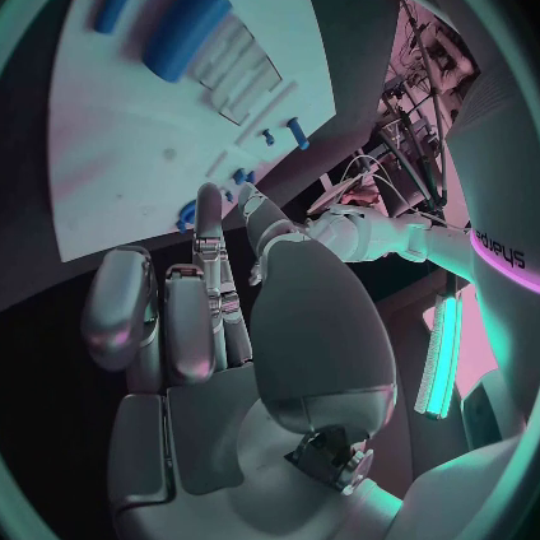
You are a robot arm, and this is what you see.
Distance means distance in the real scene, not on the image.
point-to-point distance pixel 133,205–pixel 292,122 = 0.261 metres.
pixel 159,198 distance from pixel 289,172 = 0.358 metres.
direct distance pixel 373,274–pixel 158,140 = 3.026 metres.
